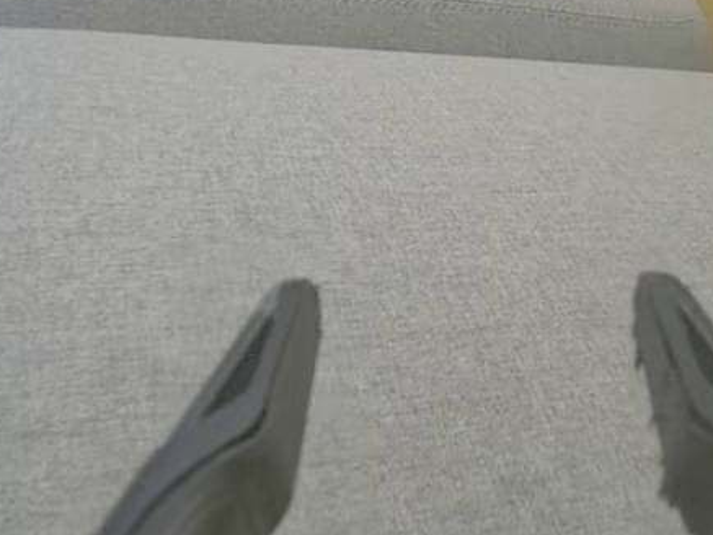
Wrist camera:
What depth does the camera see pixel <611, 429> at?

approx. 18.4 centimetres

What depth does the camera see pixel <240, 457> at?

approx. 8.2 centimetres

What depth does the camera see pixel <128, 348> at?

approx. 18.8 centimetres

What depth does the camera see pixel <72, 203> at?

approx. 22.5 centimetres

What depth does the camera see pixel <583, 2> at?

approx. 55.1 centimetres

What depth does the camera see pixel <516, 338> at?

approx. 20.3 centimetres

